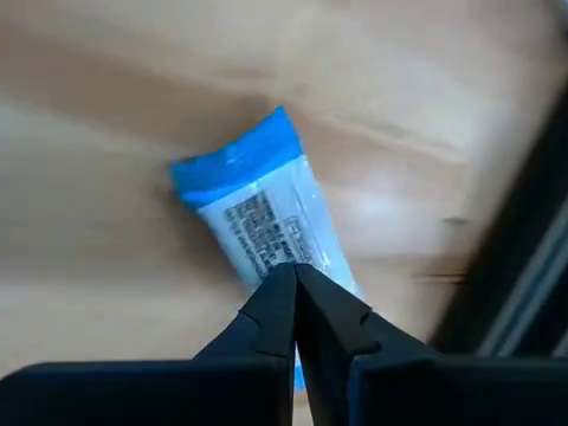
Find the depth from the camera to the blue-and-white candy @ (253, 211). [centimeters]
10.1 centimeters or so.
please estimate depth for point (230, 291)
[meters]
0.119 meters from the camera.
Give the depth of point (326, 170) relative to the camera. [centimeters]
Around 11.6 centimeters.
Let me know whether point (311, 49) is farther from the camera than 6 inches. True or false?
false
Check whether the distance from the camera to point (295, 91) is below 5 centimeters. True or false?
false
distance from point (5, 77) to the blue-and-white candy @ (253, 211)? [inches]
2.4 inches
